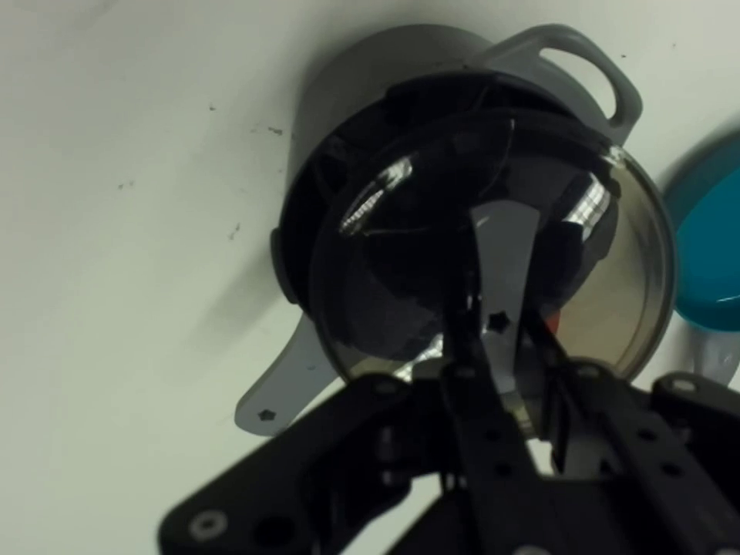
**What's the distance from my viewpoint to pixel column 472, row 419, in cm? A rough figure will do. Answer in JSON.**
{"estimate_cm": 10}

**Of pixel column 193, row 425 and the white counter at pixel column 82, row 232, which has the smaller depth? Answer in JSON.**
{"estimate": "white counter at pixel column 82, row 232"}

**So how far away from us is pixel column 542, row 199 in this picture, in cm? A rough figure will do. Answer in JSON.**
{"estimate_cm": 16}

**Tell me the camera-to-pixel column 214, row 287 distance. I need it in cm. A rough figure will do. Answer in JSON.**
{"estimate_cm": 30}

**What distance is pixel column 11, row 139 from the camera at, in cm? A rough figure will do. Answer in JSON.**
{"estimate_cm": 25}

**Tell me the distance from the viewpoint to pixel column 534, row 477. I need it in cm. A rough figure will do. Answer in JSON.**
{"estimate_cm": 9}

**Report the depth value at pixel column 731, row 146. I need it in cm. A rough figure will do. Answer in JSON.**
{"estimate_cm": 26}

